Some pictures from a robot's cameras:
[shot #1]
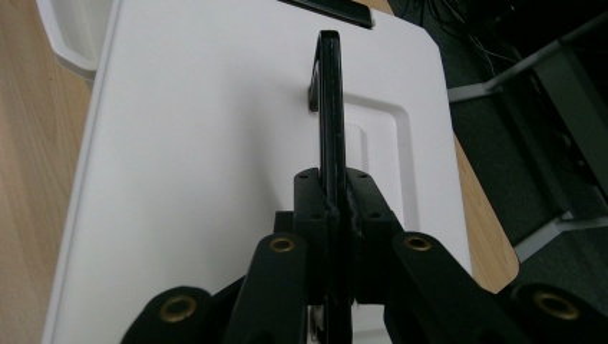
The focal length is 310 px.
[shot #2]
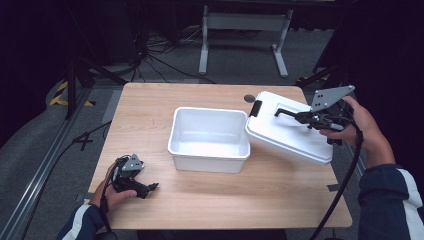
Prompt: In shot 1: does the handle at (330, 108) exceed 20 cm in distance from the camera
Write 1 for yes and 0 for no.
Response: 0

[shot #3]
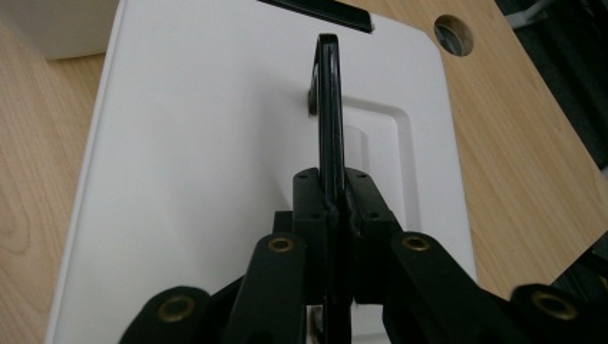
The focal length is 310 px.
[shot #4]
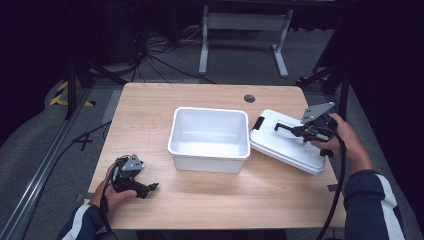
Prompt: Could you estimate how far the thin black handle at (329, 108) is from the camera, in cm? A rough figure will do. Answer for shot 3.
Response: Around 10 cm.

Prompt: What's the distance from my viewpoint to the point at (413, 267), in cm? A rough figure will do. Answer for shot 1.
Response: Around 6 cm.

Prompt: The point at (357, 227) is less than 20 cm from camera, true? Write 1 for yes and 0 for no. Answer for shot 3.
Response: 1

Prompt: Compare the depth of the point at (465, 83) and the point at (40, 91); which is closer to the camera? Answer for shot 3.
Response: The point at (40, 91).

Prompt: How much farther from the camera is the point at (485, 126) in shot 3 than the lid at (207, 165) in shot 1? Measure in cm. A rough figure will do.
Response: 14 cm.

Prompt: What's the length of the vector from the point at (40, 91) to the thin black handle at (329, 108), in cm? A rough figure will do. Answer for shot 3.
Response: Around 21 cm.

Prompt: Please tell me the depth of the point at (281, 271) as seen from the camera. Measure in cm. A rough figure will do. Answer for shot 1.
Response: Around 6 cm.

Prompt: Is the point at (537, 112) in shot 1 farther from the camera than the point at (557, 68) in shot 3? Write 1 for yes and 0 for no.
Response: 1

